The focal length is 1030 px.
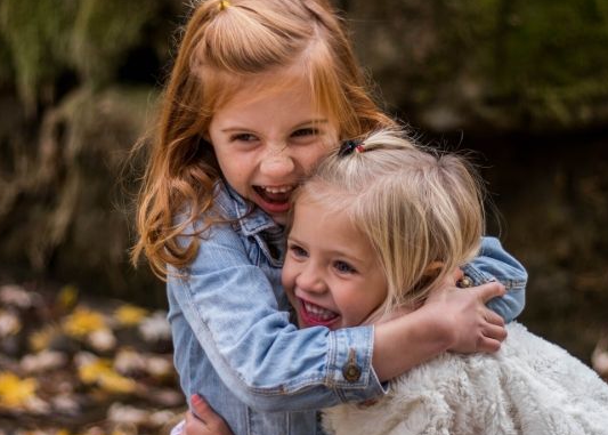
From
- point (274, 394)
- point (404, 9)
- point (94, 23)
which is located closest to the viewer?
point (274, 394)

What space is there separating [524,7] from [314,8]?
1949mm

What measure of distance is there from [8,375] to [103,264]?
3.15ft

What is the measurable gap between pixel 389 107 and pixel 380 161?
194cm

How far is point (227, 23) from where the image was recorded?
7.44 ft

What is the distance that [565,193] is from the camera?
4446mm

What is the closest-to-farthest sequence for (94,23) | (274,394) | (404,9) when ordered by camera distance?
(274,394)
(404,9)
(94,23)

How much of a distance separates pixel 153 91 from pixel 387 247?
2853mm

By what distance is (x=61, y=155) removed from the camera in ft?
17.1

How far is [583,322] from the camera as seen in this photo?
14.7 ft

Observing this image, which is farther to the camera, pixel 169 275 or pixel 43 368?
pixel 43 368

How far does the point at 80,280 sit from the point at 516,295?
3242 mm

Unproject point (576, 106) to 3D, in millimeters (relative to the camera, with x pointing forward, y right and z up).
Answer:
(4163, 1109, 450)

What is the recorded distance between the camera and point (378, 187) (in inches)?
82.3

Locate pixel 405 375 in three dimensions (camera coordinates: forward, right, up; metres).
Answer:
(2.05, 0.20, -0.32)

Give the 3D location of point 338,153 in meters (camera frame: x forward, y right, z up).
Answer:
(2.22, 0.07, 0.14)

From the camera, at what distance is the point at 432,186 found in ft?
6.90

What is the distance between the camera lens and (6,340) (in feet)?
15.2

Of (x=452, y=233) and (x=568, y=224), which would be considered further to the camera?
(x=568, y=224)

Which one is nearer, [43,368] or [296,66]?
[296,66]

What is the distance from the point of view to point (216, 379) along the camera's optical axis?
2.37 metres

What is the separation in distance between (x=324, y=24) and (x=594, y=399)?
3.39 ft

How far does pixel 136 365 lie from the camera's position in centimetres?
450
